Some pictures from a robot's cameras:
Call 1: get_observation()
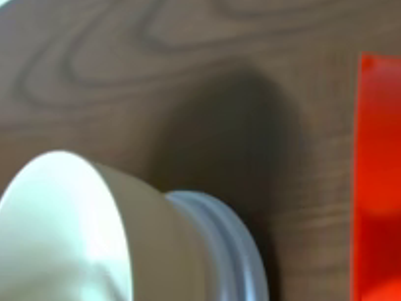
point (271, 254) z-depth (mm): 384
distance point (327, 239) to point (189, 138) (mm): 145
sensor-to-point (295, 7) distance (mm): 402
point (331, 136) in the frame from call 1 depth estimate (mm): 362
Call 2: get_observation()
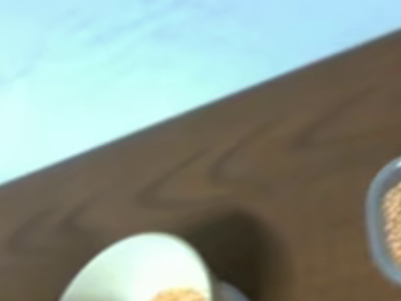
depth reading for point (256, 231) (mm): 654
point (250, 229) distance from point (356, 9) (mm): 257
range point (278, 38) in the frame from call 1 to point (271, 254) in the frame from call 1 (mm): 135
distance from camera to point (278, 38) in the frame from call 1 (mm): 409
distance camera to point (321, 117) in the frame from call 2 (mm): 685
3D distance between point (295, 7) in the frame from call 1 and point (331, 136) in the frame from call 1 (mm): 91
